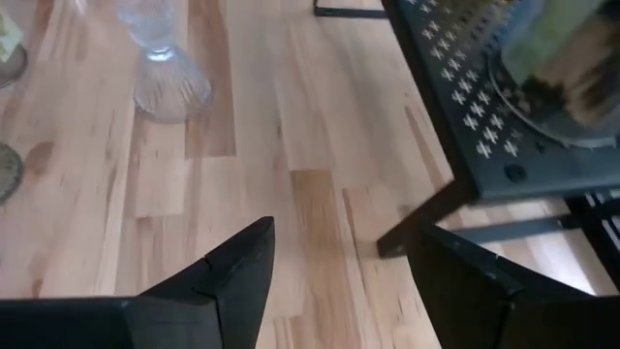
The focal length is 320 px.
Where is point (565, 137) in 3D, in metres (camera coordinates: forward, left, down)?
(0.153, -0.124, -0.019)

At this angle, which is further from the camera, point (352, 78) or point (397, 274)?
point (352, 78)

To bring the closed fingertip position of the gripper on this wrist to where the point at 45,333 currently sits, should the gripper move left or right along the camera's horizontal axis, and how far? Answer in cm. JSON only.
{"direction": "left", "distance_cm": 4.1}

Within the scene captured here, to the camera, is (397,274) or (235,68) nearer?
(397,274)

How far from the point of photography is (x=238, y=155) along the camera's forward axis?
283 mm

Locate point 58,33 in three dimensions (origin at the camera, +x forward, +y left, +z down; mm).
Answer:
(314, 260, -145)

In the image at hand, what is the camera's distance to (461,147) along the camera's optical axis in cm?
14.6

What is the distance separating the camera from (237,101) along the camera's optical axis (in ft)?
1.02

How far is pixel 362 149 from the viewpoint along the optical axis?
309 mm

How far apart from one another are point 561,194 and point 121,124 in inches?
12.69

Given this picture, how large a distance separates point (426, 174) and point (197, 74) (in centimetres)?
23.9

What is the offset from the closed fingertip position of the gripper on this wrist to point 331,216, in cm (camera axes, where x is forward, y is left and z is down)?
(16.1, -0.5, 1.7)

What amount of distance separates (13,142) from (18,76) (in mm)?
73

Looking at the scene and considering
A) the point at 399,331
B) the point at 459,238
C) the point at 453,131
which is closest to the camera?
the point at 459,238

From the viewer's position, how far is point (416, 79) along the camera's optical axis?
0.18 metres

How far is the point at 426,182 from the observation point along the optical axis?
0.30 metres

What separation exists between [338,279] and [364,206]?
0.228ft

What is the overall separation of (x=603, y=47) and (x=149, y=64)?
0.29 meters

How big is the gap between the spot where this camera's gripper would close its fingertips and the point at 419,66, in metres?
0.11

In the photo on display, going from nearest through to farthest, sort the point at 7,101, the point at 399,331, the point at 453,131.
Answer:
the point at 453,131
the point at 399,331
the point at 7,101

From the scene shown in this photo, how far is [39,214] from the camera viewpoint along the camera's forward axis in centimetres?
23.1

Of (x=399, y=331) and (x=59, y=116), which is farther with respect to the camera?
(x=59, y=116)

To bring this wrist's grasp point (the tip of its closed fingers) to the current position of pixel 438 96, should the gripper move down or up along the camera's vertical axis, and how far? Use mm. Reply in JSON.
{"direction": "up", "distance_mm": 59}

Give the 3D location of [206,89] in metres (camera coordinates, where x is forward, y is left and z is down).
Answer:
(0.301, 0.104, -0.083)

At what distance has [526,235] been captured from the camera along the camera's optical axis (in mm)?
293

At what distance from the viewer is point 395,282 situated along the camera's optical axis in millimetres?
252

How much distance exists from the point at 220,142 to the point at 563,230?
1.114 ft
